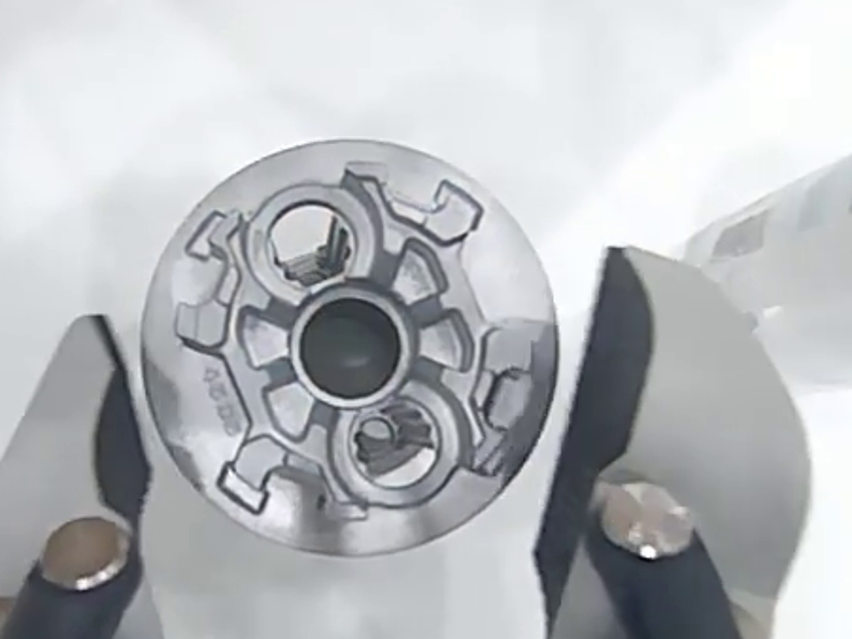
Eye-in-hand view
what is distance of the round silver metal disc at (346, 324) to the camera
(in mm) 117 millimeters
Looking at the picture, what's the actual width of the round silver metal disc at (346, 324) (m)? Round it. 0.05 meters
